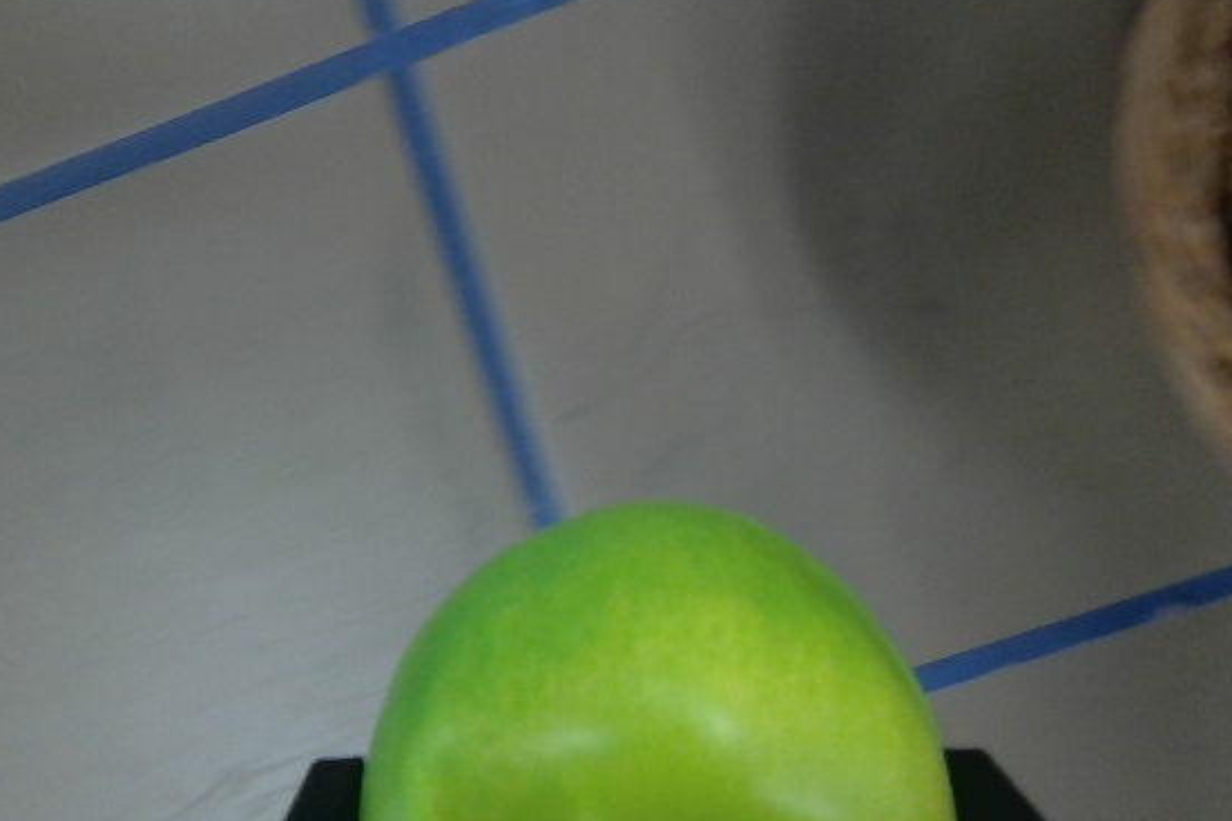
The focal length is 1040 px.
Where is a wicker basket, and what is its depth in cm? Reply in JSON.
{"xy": [1199, 79], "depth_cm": 28.9}
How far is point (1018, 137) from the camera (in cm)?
30.4
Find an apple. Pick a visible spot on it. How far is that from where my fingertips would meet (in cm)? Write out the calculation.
Where the fingertips would meet: at (643, 788), depth ≈ 16.0 cm
Apple: at (655, 739), depth ≈ 13.0 cm
Forward = object depth - fingertip depth = 13.0 - 16.0 = -3.0 cm
Right of the fingertips ≈ -0.1 cm
Down from the fingertips ≈ -1.7 cm
Distance = √(forward² + right² + down²) = √((-3.0)² + (-0.1)² + (-1.7)²) = 3.4 cm
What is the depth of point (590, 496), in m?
0.326
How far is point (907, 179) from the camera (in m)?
0.308
